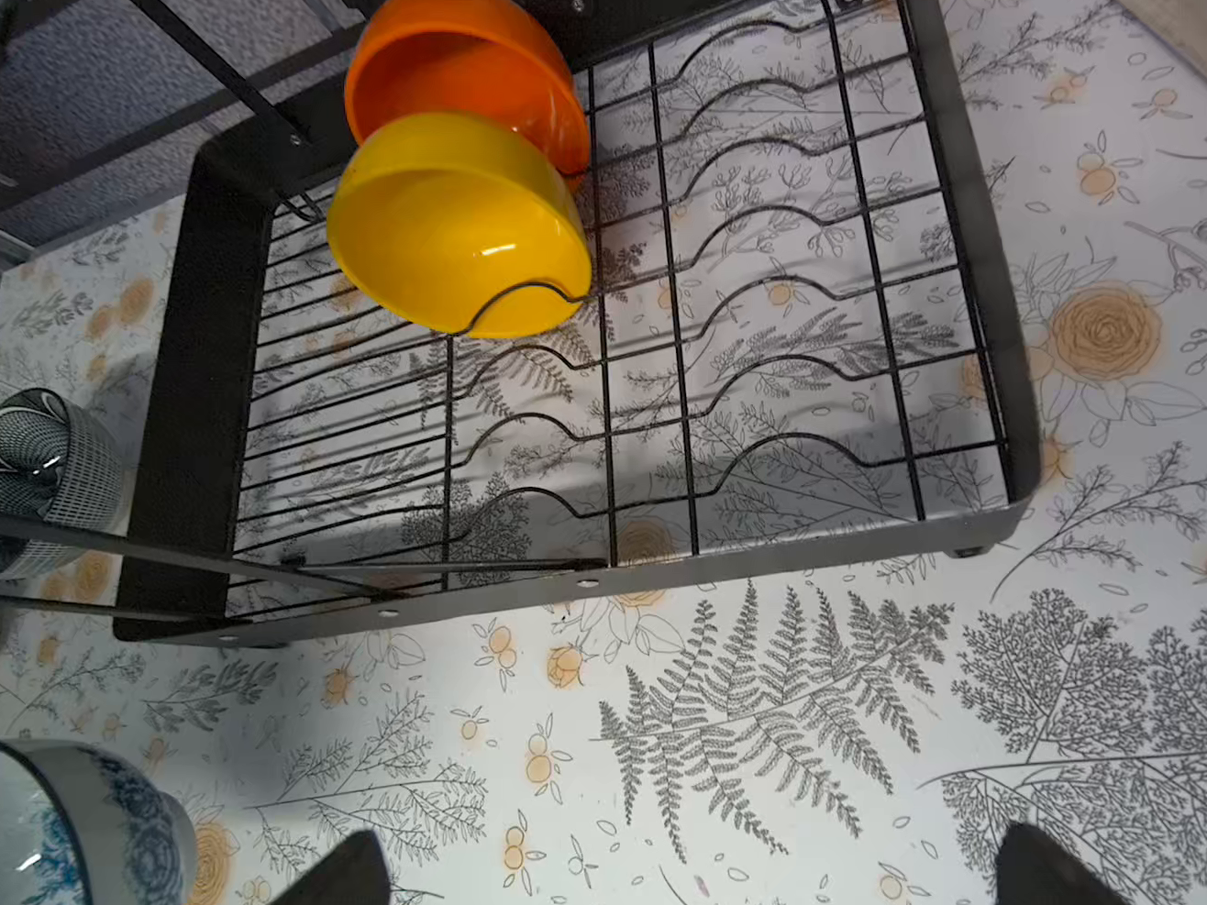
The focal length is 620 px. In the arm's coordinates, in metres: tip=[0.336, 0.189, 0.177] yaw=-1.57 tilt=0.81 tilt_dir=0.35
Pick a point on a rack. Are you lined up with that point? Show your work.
Rack: pixel (175, 387)
Going straight down, the gripper lands at: (830, 769)
Error right in the image ≈ -0.332 m
Error up in the image ≈ 0.174 m
Image right, in the arm's axes = (cos(yaw), sin(yaw)) = (cos(-1.57), sin(-1.57)) = (0.001, -1.000)
Image up, in the arm's axes = (-sin(yaw), cos(yaw)) = (1.000, 0.001)
Move = error right · image right + error up · image up = -0.332 · (0.001, -1.000) + 0.174 · (1.000, 0.001) = (0.174, 0.332) m
Goal = tip + move = (0.336, 0.189) + (0.174, 0.332) = (0.510, 0.521) m
Distance to move = √(0.174² + 0.332²) = 0.375 m
Lined up (within 0.02 m)? 0.375 ≥ 0.02, so no
